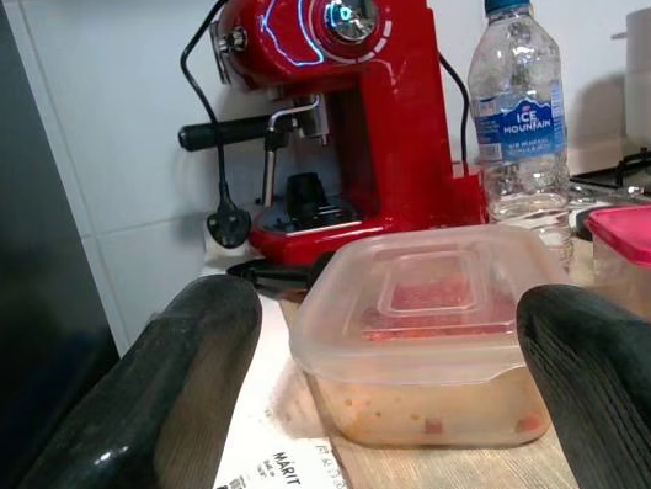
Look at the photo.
What depth does the camera see pixel [357, 235] at? Answer in a sentence.
The camera is 19.3 in from pixel [357, 235].

What depth does the camera see pixel [144, 394] at? Answer in a sentence.
The camera is 2.5 in from pixel [144, 394].

What depth does the camera see pixel [385, 288] at? Answer in a sentence.
The camera is 11.3 in from pixel [385, 288].

What depth does the camera see pixel [110, 333] at? Answer in a sentence.
The camera is 27.9 in from pixel [110, 333].

What depth does the camera see pixel [228, 64] at? Answer in a sentence.
The camera is 20.1 in from pixel [228, 64].

What depth does the camera see pixel [267, 379] at? Answer in a sentence.
The camera is 12.0 in from pixel [267, 379].

At what distance from the camera does pixel [499, 132] appear? Tell me briefly.
Roughly 14.0 in from the viewpoint.

If I drew a straight line from pixel [385, 288] to pixel [499, 132], how long would it be? Tell me briefly.
Roughly 6.1 in in a straight line.

